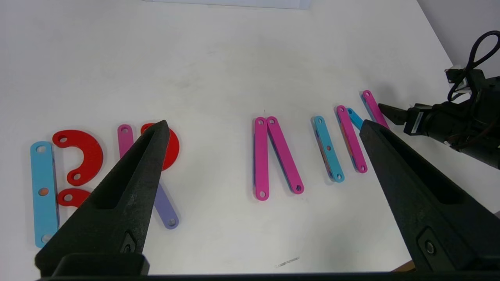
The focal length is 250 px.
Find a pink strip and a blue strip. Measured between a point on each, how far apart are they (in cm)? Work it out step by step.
Pink strip: at (287, 162), depth ≈ 38.9 cm
Blue strip: at (45, 216), depth ≈ 27.0 cm
Gap in the image plane ≈ 28.4 cm
Depth gap = 38.9 − 27.0 = 11.9 cm
Straight-line distance = √(gap in the image plane² + depth gap²) = √(28.4² + 11.9²) = 30.8 cm
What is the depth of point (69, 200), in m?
0.290
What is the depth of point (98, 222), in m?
0.070
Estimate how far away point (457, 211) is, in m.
0.073
